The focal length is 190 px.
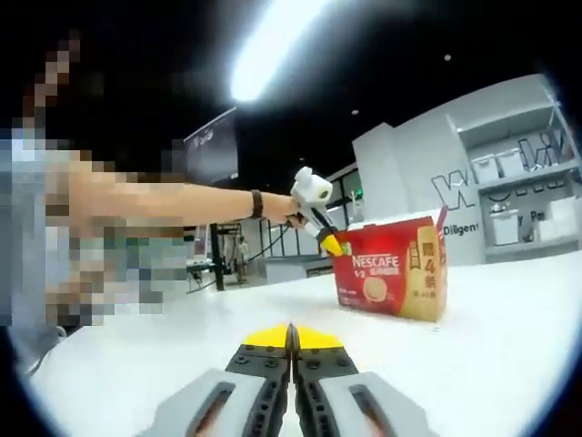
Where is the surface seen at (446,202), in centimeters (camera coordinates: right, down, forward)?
(185.8, -41.3, 176.3)

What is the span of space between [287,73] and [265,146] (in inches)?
58.74

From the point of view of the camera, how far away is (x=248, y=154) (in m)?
3.079

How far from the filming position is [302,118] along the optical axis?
2274mm

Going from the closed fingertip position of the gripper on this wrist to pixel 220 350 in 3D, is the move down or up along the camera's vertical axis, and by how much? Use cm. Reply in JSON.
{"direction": "down", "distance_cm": 11.2}

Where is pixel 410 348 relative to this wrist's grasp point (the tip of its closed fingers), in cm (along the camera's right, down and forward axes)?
(13.5, 8.4, 4.9)

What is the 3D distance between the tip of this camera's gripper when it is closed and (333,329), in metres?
0.200

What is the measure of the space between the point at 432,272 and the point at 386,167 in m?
2.528

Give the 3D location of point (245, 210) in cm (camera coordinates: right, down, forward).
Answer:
(-10.4, -5.7, 41.3)

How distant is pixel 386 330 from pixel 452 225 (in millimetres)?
2305

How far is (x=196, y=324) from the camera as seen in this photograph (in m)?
0.337

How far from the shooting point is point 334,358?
72 mm

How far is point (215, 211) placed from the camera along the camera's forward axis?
36.3 centimetres

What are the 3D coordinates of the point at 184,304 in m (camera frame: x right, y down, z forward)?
(-0.337, 0.210, 0.500)

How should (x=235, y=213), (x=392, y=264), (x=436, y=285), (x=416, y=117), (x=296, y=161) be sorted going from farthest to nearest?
(x=296, y=161) > (x=416, y=117) > (x=235, y=213) > (x=392, y=264) > (x=436, y=285)

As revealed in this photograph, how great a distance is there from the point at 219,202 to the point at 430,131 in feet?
9.001

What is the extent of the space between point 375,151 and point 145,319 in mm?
2965

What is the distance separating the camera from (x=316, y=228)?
40.4cm

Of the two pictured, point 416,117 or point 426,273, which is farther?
point 416,117

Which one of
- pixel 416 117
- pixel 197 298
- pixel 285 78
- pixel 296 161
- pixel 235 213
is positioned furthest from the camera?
pixel 296 161

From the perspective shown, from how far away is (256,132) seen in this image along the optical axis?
2.497 m

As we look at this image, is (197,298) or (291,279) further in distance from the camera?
(291,279)

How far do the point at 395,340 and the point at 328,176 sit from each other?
13.982ft

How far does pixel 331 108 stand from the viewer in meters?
2.059

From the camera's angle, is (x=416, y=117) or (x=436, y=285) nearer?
(x=436, y=285)

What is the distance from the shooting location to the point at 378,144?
7.683ft

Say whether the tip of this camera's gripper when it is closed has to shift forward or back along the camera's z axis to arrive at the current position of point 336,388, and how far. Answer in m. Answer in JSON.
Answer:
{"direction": "back", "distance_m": 0.079}
